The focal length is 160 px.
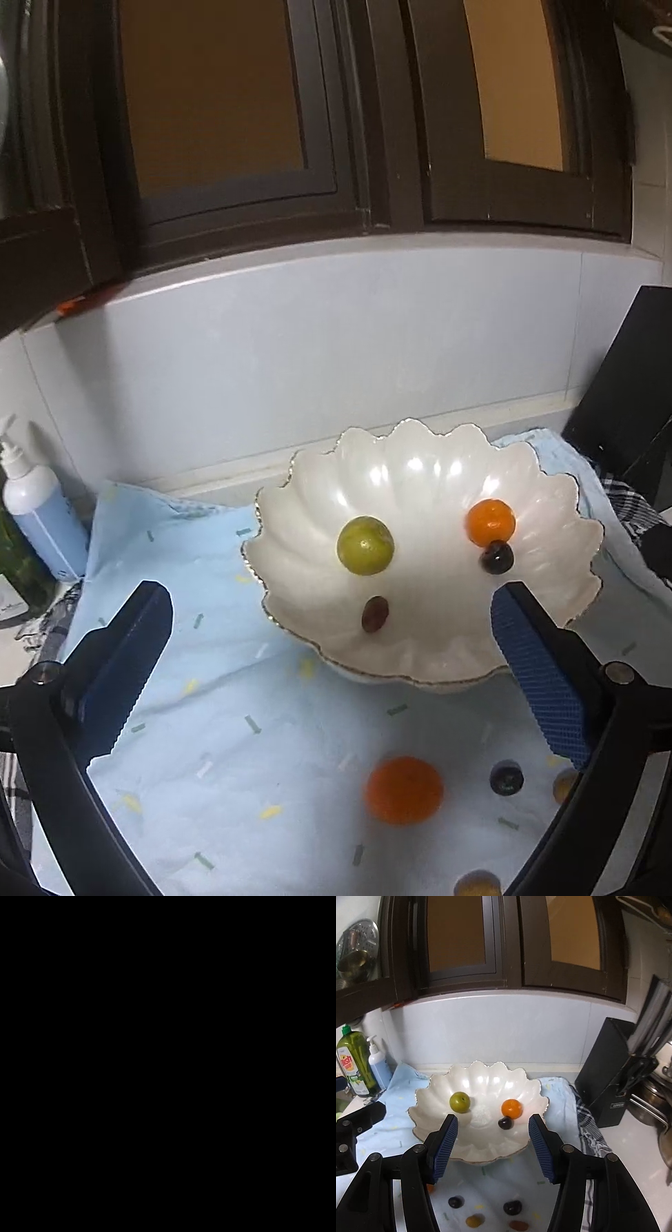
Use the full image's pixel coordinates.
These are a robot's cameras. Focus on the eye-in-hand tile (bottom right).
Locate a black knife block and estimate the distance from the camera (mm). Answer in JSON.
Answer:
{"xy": [610, 1074], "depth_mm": 256}

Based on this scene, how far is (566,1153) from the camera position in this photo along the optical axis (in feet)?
0.230

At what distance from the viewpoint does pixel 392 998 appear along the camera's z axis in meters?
0.316

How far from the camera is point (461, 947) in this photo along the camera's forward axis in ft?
1.348

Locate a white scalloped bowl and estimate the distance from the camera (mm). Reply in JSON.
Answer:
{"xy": [480, 1072], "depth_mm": 422}

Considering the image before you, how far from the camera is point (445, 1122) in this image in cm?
10.1

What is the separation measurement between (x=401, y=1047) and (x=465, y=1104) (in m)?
0.285

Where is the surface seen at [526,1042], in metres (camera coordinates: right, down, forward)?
(0.060, -0.056, 0.416)

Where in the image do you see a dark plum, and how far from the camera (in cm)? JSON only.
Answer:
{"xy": [505, 1123], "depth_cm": 30.2}

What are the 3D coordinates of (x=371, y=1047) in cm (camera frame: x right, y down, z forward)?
(-39.3, -5.6, 35.8)

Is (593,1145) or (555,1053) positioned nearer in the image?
(593,1145)

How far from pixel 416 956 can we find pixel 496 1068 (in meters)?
0.467

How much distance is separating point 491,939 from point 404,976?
0.284 m

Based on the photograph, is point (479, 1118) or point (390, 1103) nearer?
point (479, 1118)

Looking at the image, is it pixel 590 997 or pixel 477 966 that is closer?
pixel 590 997

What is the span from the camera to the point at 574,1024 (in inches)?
15.16

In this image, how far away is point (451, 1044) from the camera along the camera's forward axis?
1.379 feet

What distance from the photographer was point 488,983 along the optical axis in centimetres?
45.2

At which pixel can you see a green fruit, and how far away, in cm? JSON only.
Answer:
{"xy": [459, 1101], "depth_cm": 33.0}

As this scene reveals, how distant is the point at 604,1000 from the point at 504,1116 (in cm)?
43.7

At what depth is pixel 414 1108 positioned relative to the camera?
28.5 centimetres
